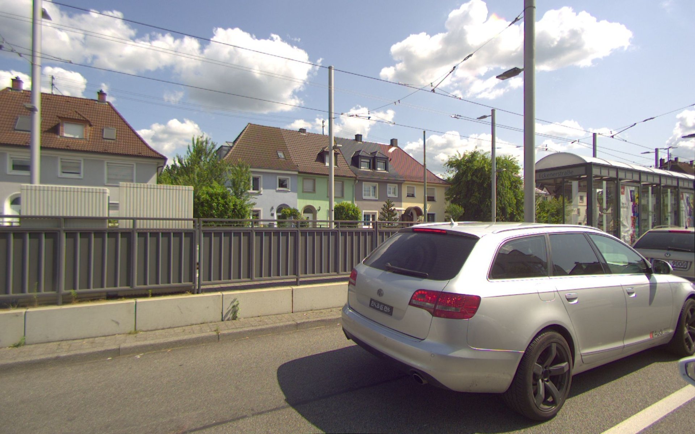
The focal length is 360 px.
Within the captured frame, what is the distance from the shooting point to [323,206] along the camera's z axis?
113ft

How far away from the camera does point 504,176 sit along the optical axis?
39.4 metres

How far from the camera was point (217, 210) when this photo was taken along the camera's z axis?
24.7 metres

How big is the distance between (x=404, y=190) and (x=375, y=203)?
4227mm

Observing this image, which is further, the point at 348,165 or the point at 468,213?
the point at 468,213

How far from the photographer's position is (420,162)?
144 ft

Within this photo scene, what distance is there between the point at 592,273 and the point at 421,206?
3845 cm

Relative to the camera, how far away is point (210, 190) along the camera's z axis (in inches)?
957

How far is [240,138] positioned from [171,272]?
100 ft

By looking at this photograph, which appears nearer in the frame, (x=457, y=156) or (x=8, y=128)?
(x=8, y=128)

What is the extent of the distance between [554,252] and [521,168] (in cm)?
571

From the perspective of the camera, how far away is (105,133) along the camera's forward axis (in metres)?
26.7

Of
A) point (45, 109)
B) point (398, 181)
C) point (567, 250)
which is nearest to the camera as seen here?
point (567, 250)

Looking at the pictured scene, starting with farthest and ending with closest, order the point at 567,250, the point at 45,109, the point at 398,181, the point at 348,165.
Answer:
the point at 398,181 > the point at 348,165 > the point at 45,109 > the point at 567,250

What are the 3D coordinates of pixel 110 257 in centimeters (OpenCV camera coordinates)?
(-286, 43, 425)

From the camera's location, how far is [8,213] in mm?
3800

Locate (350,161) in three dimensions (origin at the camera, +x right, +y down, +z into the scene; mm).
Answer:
(35, -5987, 37882)

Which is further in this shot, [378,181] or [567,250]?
[378,181]

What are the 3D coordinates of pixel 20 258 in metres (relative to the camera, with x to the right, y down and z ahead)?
(-3.55, 0.40, 3.84)

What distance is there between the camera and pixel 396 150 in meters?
43.8

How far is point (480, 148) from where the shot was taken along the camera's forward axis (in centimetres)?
4107

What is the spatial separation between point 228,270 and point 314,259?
1.30m

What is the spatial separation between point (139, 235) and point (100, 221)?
1.51 feet
